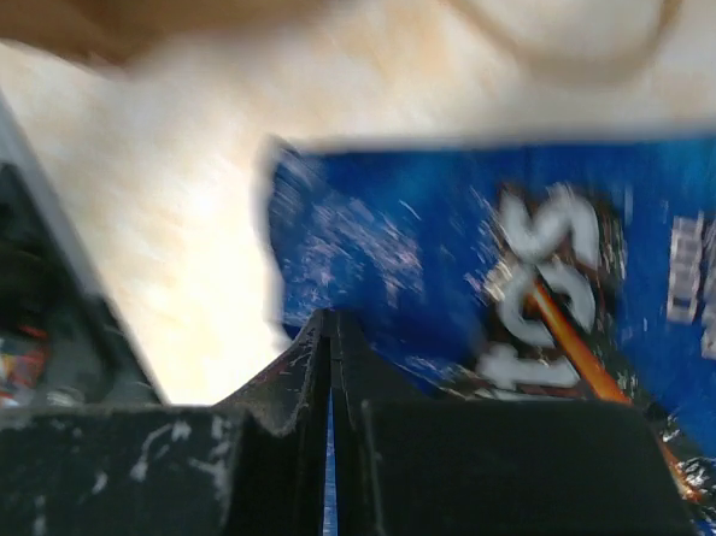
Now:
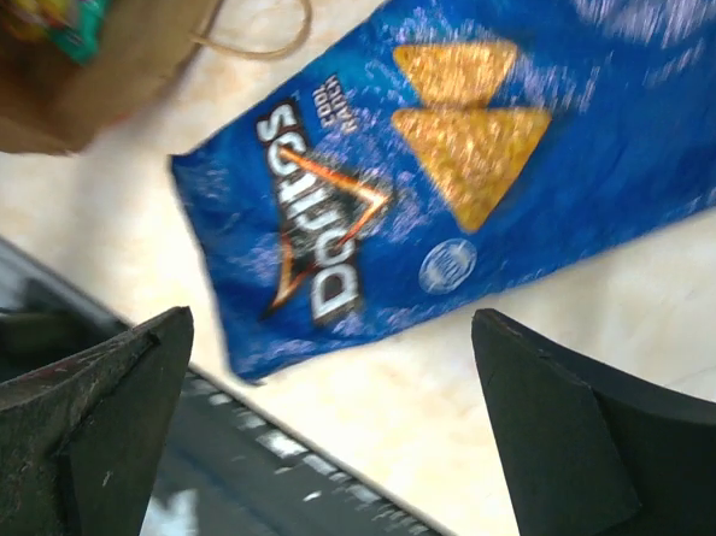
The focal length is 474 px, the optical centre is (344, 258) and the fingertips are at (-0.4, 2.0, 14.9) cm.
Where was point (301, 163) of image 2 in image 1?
[567, 344]
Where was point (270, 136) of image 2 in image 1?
[525, 248]
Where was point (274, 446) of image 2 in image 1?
out of view
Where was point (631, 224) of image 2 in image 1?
out of view
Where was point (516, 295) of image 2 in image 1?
out of view
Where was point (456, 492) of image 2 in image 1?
out of view
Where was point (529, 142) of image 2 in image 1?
out of view
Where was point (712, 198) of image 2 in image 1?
out of view
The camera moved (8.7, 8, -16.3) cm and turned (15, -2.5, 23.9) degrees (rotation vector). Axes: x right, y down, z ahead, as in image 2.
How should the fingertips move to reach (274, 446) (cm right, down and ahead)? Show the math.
Match in image 1: out of view, so can't triangulate
Estimated depth ≈ 31.0 cm
Right of the camera = (x - centre x) * depth / focal length = (274 - 344) * 31.0 / 474 = -4.6 cm
Down from the camera = (y - centre y) * depth / focal length = (446 - 258) * 31.0 / 474 = 12.3 cm
From the fingertips = (right, down, depth) - fingertips = (-4.6, 12.3, 31.0) - (-0.4, 2.0, 14.9) = (-4.2, 10.3, 16.1) cm
Between the fingers? no
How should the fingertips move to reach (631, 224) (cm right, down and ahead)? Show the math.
Match in image 1: out of view, so can't triangulate
Estimated depth ≈ 19.4 cm
Right of the camera ≈ 11.9 cm
Down from the camera ≈ -1.4 cm
From the fingertips = (right, down, depth) - fingertips = (11.9, -1.4, 19.4) - (-0.4, 2.0, 14.9) = (12.3, -3.4, 4.5) cm
Between the fingers? no
